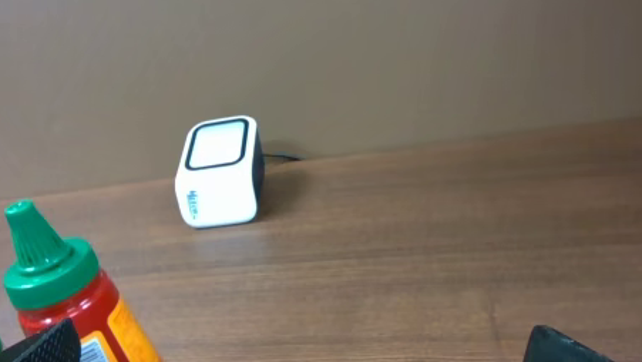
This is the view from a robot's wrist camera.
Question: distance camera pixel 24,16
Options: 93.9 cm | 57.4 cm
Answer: 57.4 cm

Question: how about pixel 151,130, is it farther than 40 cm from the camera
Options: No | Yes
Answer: Yes

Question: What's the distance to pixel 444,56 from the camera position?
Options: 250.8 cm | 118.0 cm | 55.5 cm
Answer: 55.5 cm

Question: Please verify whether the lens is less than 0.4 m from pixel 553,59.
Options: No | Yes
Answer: No

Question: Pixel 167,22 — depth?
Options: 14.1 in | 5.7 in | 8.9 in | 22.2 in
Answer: 22.2 in

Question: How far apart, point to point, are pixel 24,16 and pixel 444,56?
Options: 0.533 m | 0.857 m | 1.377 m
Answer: 0.533 m

